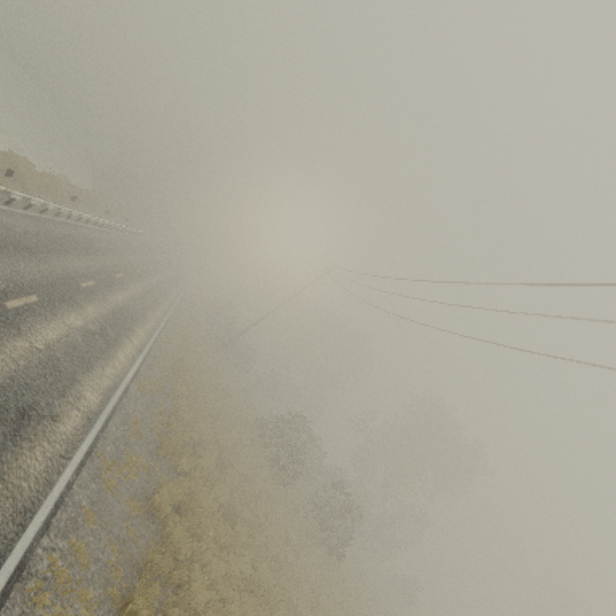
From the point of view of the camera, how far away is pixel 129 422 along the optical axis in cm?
1571

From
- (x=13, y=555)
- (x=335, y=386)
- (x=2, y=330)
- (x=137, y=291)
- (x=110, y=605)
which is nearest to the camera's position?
(x=13, y=555)

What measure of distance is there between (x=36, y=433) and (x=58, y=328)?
16.8 ft

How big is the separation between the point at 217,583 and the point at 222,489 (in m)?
5.11

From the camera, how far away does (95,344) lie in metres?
16.7

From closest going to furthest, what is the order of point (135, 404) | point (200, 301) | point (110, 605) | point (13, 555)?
point (13, 555)
point (110, 605)
point (135, 404)
point (200, 301)

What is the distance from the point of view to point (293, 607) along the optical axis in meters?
17.2

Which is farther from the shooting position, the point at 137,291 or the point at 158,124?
the point at 158,124

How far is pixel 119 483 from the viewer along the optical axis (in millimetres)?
12539

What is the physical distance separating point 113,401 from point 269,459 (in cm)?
1799

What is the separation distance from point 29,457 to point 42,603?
2.58 meters

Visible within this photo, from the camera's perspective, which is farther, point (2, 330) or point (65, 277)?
point (65, 277)

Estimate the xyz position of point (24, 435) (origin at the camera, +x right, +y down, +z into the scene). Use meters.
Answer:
(-5.17, 2.25, 9.72)

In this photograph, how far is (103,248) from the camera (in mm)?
29254

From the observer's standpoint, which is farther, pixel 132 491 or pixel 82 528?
pixel 132 491

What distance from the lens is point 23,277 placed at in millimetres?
14667

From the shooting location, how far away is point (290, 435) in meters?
32.8

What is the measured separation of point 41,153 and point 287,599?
1353 inches

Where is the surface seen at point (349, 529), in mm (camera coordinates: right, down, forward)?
(2199, 11462, 28402)

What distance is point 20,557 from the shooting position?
25.5 feet
